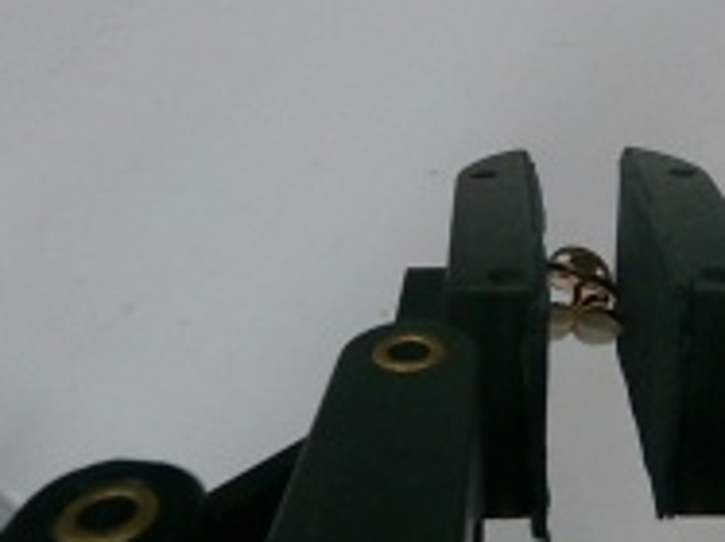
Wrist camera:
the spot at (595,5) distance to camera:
25 centimeters
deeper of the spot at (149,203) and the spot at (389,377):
The spot at (149,203)
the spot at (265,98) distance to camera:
27 centimeters
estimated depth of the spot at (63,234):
27 centimeters
